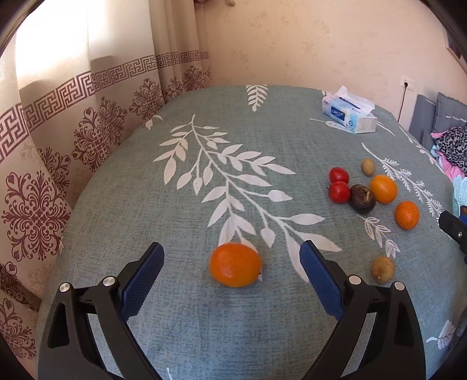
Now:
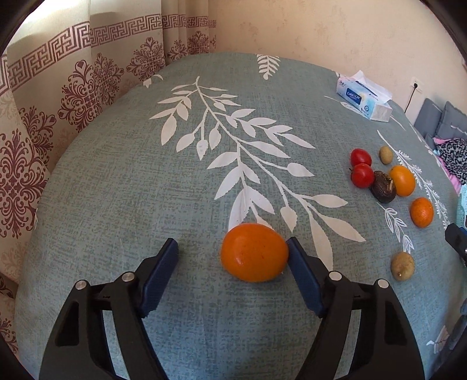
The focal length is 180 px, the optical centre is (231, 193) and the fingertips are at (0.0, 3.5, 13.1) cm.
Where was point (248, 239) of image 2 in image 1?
[227, 254]
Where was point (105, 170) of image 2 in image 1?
[120, 206]
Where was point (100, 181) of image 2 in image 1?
[117, 215]
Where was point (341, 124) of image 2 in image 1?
[323, 145]
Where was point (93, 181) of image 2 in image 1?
[111, 216]
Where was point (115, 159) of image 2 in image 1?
[128, 197]
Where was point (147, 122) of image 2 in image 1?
[152, 164]
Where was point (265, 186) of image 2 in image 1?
[248, 212]
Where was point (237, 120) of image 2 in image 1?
[227, 156]
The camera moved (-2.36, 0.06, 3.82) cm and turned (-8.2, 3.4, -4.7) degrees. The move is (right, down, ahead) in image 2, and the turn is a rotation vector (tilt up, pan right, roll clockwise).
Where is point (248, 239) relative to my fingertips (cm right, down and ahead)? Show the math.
In image 1: (227, 254)
Lens distortion: small
Corrected for the turn = (227, 254) rotated by (8.2, -3.4, 4.7) degrees = (213, 226)
Shift in x = 213 - 248 = -35 px
Pixels from centre = 213 - 231 = -18 px
Depth = (focal length * move right - pixels from centre * move ahead) / shift = (180 * (-2.36) - (-18) * 3.82) / (-35) = (-424.8 - (-68.76)) / (-35) = -356.04 / (-35) = 10.2 cm
Right of the camera = (x - centre x) * depth / focal length = (248 - 231) * 10.2 / 180 = 1.0 cm
Down from the camera = (y - centre y) * depth / focal length = (239 - 193) * 10.2 / 180 = 2.6 cm
From the fingertips = (right, down, depth) - fingertips = (1.0, 2.6, 10.2) - (0.0, 3.5, 13.1) = (1.0, -0.9, -2.9) cm
Would the fingertips close on that exact spot? maybe
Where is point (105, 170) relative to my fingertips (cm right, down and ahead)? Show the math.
In image 1: (120, 206)
Lens distortion: too large to triangulate
Depth ~ 14.7 cm
Right of the camera ~ -12.6 cm
Down from the camera ~ -2.3 cm
From the fingertips = (right, down, depth) - fingertips = (-12.6, -2.3, 14.7) - (0.0, 3.5, 13.1) = (-12.6, -5.8, 1.6) cm
Would the fingertips close on that exact spot? no
